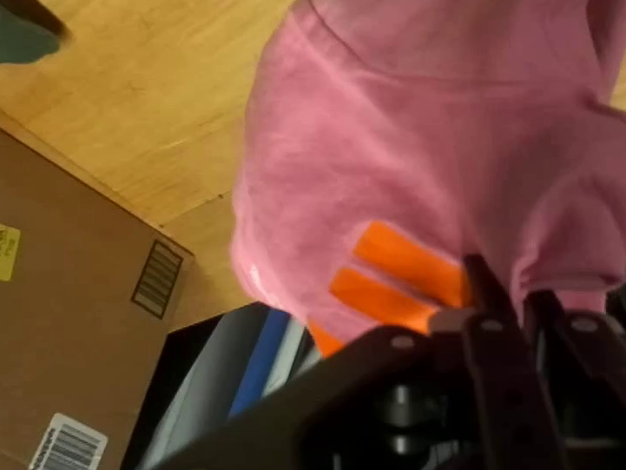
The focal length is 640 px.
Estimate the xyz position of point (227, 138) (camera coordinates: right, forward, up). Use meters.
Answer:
(-0.074, 0.565, 0.085)

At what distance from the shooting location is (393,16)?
174mm

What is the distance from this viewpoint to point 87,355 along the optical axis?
575mm

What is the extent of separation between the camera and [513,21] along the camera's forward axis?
0.166 meters

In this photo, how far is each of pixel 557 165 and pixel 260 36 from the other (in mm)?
360

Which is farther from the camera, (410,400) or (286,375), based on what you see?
(286,375)

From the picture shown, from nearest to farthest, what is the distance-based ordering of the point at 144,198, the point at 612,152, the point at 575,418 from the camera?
1. the point at 575,418
2. the point at 612,152
3. the point at 144,198

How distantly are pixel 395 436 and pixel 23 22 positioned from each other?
1.485 feet

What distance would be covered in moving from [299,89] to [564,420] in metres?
0.111

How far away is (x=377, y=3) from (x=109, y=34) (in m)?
0.378

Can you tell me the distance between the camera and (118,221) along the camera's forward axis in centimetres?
65.0

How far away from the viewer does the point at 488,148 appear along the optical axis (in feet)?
0.531

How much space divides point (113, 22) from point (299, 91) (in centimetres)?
36.2

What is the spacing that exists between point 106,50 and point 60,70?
0.050 metres

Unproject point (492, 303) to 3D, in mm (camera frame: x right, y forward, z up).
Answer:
(39, 137, -15)

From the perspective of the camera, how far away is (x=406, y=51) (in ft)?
0.565

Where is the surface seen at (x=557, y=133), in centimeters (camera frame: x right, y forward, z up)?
(6.4, 16.0, 2.7)

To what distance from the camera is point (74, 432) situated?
1.792 ft

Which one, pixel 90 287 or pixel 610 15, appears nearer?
pixel 610 15

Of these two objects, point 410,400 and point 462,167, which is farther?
point 462,167

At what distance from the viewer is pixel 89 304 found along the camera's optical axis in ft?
1.954

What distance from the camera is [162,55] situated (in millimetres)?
507

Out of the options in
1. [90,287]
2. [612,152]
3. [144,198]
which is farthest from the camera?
[144,198]
